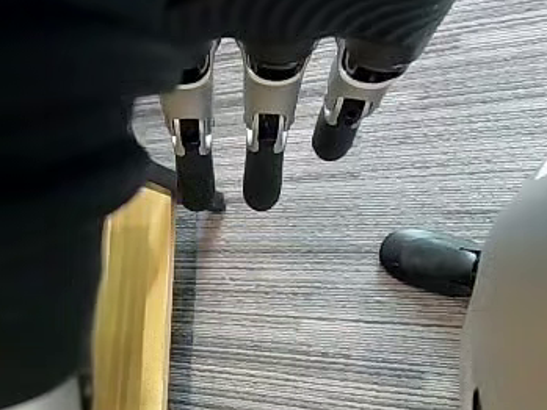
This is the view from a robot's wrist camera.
Measure the straight-line distance from the surface at (342, 304) to the grey floor seen at (450, 111).
=> around 0.252 meters
Camera-to-surface at (325, 301) range?
=> around 0.575 meters
How far away does the surface at (397, 0) sit from the point where this was shot?
=> around 0.074 meters
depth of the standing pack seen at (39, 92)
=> I don't see any standing pack in this image.
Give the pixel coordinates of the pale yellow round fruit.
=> I'd need a view that shows the pale yellow round fruit, and this one doesn't.
